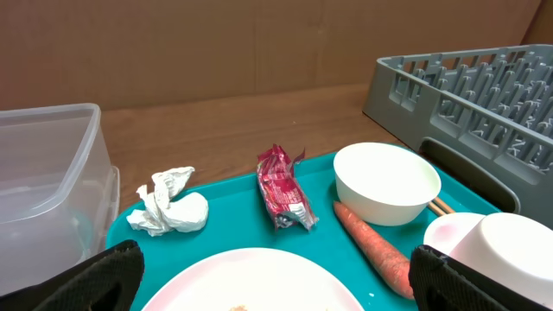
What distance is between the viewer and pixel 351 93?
649 millimetres

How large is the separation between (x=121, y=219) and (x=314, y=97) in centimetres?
46.2

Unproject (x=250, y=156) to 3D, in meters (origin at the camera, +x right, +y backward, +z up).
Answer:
(-0.042, -0.432, -0.001)

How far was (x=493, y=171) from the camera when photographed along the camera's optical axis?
1.122 ft

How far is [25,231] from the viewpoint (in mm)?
194

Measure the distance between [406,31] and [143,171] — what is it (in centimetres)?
66.4

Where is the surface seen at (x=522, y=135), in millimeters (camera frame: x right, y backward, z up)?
(274, -311, 24)

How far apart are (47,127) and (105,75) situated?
0.24 m

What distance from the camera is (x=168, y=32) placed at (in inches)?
20.34

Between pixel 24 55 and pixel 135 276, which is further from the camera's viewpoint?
pixel 24 55

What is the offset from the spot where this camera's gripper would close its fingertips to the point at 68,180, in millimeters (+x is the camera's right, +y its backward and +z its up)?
(-160, -120, 15)

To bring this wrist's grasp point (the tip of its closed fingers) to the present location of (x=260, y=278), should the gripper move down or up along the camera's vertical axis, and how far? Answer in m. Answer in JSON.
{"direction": "down", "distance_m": 0.076}

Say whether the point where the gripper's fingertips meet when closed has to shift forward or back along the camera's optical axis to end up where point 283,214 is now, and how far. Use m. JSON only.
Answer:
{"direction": "forward", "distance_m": 0.196}

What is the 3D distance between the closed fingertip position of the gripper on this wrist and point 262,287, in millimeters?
172

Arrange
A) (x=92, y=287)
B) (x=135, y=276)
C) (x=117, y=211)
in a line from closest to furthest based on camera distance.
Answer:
(x=92, y=287) < (x=135, y=276) < (x=117, y=211)

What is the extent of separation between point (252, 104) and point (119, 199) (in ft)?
1.08

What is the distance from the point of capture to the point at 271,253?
258 mm

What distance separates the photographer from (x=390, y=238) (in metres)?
0.30

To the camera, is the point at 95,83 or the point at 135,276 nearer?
the point at 135,276

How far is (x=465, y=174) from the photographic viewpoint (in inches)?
14.95

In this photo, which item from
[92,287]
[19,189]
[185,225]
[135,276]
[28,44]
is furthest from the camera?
[28,44]

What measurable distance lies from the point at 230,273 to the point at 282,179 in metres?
0.14

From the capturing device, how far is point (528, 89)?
60.5 centimetres

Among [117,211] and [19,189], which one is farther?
[19,189]

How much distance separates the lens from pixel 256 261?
10.10 inches

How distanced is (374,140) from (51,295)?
47.6 cm

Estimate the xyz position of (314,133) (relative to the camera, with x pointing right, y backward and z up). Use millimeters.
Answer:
(65, -494, 40)
